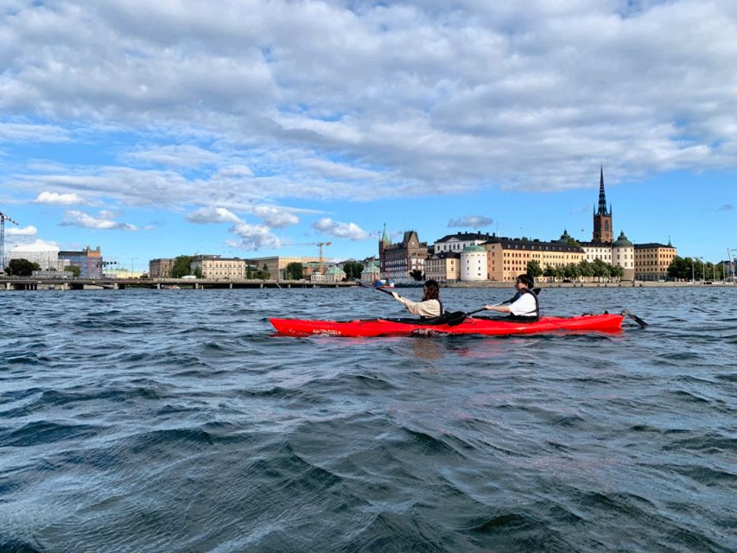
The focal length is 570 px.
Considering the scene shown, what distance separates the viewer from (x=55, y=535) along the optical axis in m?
3.94

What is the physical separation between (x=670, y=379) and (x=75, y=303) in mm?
46879

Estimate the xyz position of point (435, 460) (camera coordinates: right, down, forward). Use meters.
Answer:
(0.64, 1.76, 5.49)

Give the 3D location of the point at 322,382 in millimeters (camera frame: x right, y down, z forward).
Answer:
(-756, 1748, 9484)

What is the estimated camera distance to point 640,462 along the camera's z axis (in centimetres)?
532

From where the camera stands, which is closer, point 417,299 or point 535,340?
point 535,340

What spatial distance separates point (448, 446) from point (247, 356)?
794 centimetres

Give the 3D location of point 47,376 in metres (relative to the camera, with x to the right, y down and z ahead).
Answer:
(-5.74, 1.79, 10.28)

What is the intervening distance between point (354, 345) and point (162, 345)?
535 centimetres

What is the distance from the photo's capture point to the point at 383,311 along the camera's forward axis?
35438 mm

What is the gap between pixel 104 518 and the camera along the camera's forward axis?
418 cm

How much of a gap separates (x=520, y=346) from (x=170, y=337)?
34.6 feet

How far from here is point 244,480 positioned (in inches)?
196

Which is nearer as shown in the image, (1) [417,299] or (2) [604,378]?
(2) [604,378]

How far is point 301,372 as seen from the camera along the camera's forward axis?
1048 centimetres

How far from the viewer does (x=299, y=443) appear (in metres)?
5.96

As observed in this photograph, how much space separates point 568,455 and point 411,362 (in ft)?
20.2

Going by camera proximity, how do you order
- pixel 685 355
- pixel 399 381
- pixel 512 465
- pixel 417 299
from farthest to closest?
pixel 417 299
pixel 685 355
pixel 399 381
pixel 512 465

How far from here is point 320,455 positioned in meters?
5.61

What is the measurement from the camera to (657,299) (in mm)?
58062

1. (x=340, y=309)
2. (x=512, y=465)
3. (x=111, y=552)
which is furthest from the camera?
(x=340, y=309)

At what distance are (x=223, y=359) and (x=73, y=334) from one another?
8.75 m

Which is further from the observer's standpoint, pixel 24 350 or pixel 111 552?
pixel 24 350
